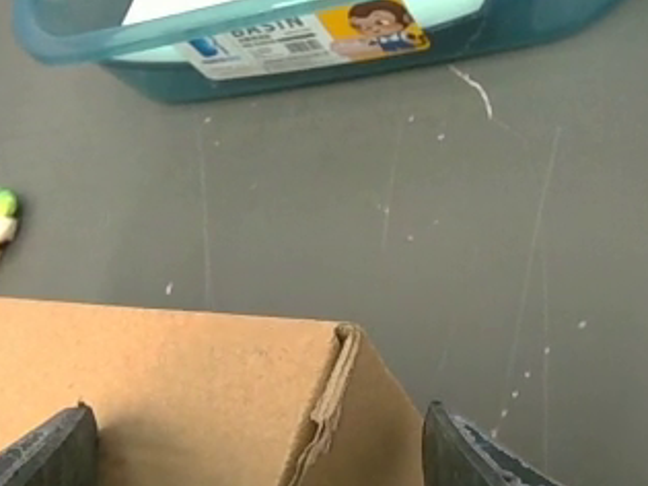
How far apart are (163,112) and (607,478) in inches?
12.99

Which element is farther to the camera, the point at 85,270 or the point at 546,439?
the point at 85,270

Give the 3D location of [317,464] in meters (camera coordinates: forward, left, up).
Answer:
(0.129, 0.001, -0.036)

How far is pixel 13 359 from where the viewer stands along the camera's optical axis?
168mm

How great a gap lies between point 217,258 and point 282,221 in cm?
4.0

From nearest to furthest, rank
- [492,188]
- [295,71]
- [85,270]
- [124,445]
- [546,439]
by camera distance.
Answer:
[124,445], [546,439], [492,188], [295,71], [85,270]

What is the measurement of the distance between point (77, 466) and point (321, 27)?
0.281m

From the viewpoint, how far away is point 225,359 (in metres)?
0.141

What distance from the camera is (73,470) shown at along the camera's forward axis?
0.413 ft

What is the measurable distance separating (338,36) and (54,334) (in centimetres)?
24.9

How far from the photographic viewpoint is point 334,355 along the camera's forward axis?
5.31 inches

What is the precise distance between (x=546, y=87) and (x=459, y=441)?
0.272 metres

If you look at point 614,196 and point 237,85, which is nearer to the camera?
point 614,196

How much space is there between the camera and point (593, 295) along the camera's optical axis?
0.310m

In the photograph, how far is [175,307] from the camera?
0.407 metres

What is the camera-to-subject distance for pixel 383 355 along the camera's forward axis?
0.339m

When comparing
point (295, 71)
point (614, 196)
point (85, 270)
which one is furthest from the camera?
point (85, 270)

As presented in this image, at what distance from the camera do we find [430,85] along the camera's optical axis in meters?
0.400

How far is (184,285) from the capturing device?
41.1 centimetres

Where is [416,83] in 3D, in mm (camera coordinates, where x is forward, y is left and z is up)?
(405, -44, 77)

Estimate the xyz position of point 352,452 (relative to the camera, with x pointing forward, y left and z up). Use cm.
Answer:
(13.7, -0.5, -3.6)

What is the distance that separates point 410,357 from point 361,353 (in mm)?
198

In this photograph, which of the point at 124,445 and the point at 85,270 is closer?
the point at 124,445
